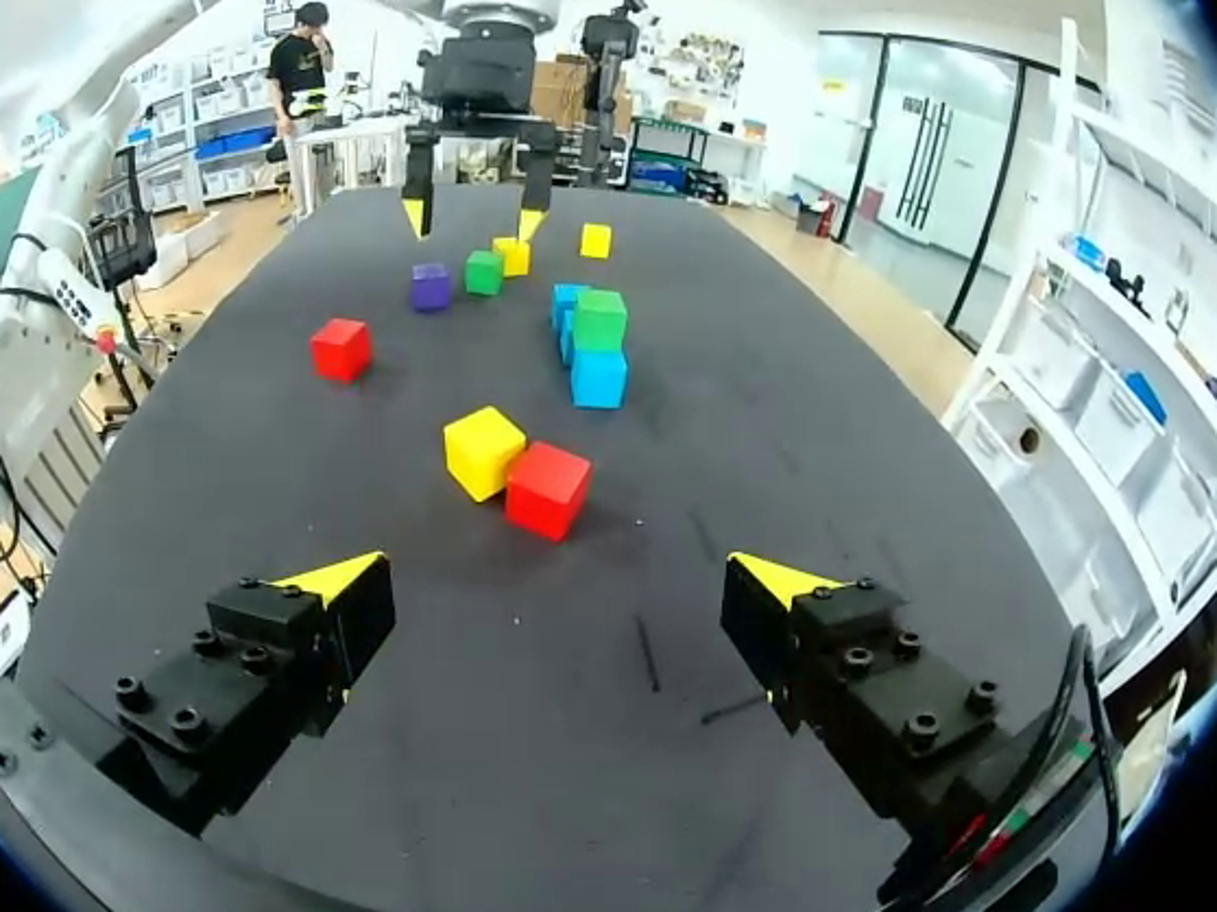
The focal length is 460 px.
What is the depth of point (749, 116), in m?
3.913
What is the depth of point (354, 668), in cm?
7.6
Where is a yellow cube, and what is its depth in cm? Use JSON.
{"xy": [485, 441], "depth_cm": 21.6}
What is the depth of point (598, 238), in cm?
49.4
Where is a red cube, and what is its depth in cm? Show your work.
Position in the image: (548, 481)
Edges: (528, 529), (561, 451)
Size in the image = sqrt((561 - 528)**2 + (529 - 451)**2) = 85 px
True size ~ 4.1 cm
Distance from the camera = focal length * true size / size in the image = 460 * 4.1 / 85 = 22.2 cm
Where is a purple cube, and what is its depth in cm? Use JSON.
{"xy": [432, 289], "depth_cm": 36.1}
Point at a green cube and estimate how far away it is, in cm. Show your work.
Position in the image: (600, 315)
Edges: (600, 291), (600, 350)
Size in the image = 350 - 291 = 59 px
True size ~ 3.8 cm
Distance from the camera = focal length * true size / size in the image = 460 * 3.8 / 59 = 29.6 cm
